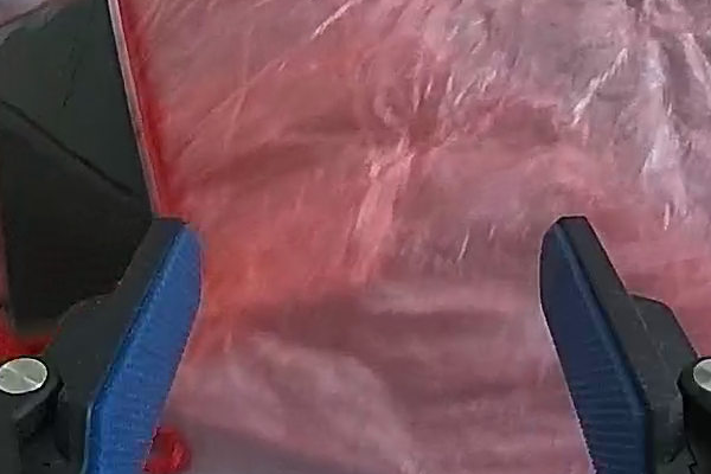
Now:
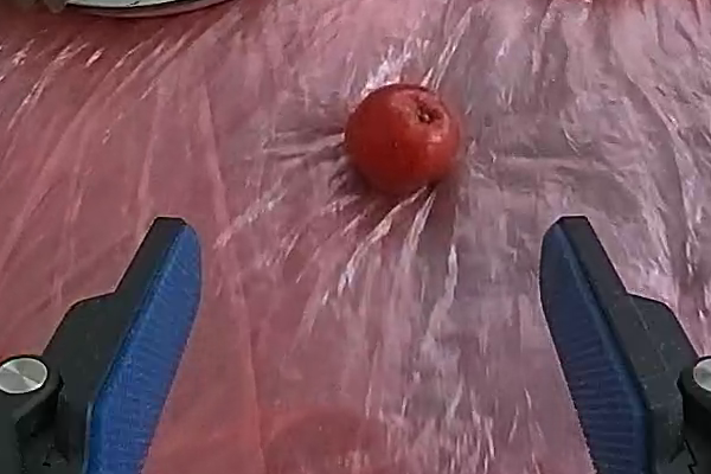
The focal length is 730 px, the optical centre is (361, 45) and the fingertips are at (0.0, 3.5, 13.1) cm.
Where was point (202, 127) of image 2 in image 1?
out of view
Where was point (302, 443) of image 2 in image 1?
[383, 61]
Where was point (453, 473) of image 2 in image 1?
[480, 79]
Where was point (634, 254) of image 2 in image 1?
out of view
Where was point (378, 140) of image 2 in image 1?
out of view
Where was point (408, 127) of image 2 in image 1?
out of view
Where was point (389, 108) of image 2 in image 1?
out of view
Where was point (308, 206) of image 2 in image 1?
out of view
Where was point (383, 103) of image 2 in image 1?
out of view
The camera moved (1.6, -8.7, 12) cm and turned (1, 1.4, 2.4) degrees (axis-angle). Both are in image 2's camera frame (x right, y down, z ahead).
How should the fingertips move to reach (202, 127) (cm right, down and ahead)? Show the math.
Match in image 1: out of view, so can't triangulate
Depth ≈ 22.3 cm
Right of the camera ≈ -5.0 cm
Down from the camera ≈ 2.6 cm
Offset = (right, down, depth) - fingertips = (-5.0, 2.6, 22.3) - (0.0, 3.5, 13.1) = (-5.0, -0.9, 9.2) cm
Between the fingers? no
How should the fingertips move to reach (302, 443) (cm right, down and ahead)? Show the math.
Match in image 1: (383, 61)
Lens distortion: too large to triangulate
Depth ≈ 16.3 cm
Right of the camera ≈ -1.5 cm
Down from the camera ≈ 10.0 cm
Offset = (right, down, depth) - fingertips = (-1.5, 10.0, 16.3) - (0.0, 3.5, 13.1) = (-1.5, 6.5, 3.2) cm
Between the fingers? no
